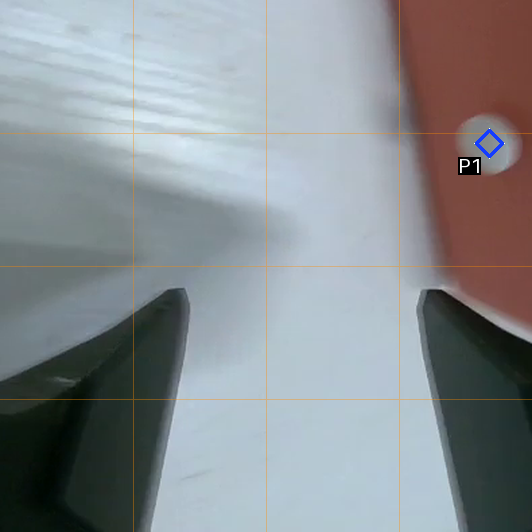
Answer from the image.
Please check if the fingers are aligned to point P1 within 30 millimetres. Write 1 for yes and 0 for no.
0
